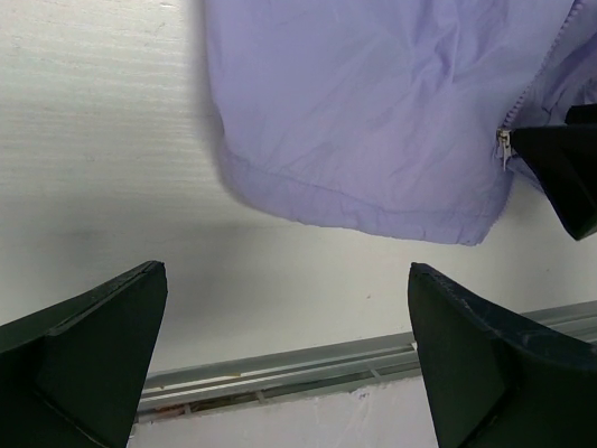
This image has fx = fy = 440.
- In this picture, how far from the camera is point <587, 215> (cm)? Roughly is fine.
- Roughly 24 cm.
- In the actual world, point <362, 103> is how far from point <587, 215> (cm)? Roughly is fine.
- I get 14 cm.
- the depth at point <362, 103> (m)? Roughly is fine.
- 0.24 m from the camera.
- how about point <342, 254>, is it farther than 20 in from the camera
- no
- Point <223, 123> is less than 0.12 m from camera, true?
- no
